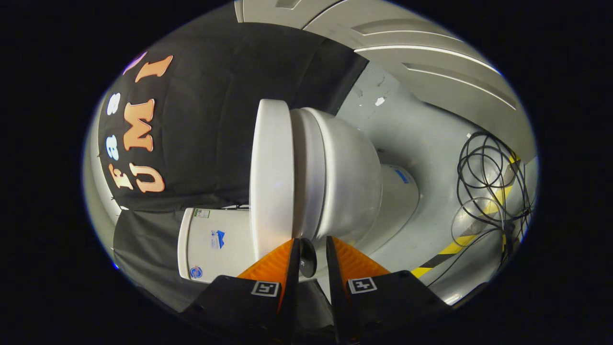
**Question:** What depth would a depth sensor at the camera report for point <293, 70>? I need it in m. Tell me briefly.
**Answer:** Point <293, 70> lies at roughly 0.658m from the camera.

**Question:** How far is point <205, 204> to point <176, 161>? I need it in m. Tell me briefly.
**Answer:** A string stretched from point <205, 204> to point <176, 161> would measure 0.611m.

**Question:** Can you estimate how far point <237, 149> is from point <293, 70>? I need it in m. Tell me briefly.
**Answer:** Point <293, 70> and point <237, 149> are 0.690m apart.

